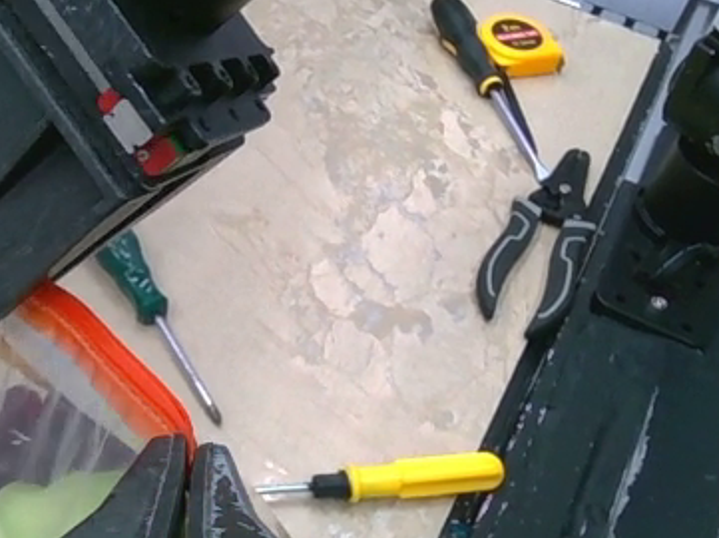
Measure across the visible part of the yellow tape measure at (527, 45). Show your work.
True size: about 5.8 cm
Opposite edges: (484, 45), (558, 45)
Size in the image = 558 - 484 = 74 px
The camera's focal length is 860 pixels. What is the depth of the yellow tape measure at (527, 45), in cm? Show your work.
Depth = focal length * true size / size in the image = 860 * 5.8 / 74 = 67.4 cm
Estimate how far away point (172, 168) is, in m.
0.179
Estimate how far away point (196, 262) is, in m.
0.527
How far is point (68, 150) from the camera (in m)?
0.186
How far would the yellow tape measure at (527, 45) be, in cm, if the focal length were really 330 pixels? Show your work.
Depth = focal length * true size / size in the image = 330 * 5.8 / 74 = 25.9 cm
